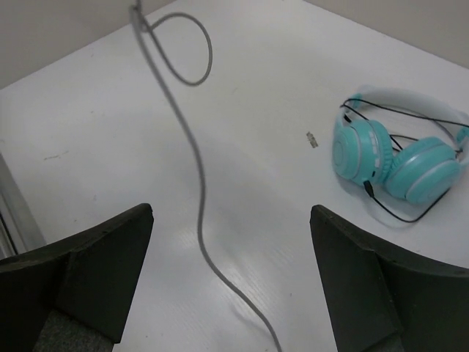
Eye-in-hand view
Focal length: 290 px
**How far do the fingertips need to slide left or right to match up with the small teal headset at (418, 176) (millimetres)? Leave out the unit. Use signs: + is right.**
205

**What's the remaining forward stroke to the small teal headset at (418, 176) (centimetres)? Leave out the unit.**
12.5

